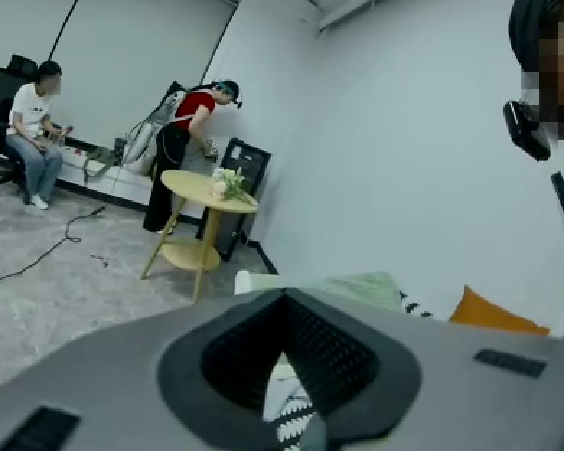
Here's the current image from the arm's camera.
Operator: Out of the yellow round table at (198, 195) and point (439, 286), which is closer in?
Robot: point (439, 286)
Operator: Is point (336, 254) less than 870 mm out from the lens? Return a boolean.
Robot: false
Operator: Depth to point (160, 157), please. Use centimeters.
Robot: 143.2 cm
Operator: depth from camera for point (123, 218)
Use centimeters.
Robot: 156.2 cm
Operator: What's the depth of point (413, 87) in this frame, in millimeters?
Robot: 895 mm
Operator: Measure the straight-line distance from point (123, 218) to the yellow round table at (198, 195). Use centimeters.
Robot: 113.5 cm
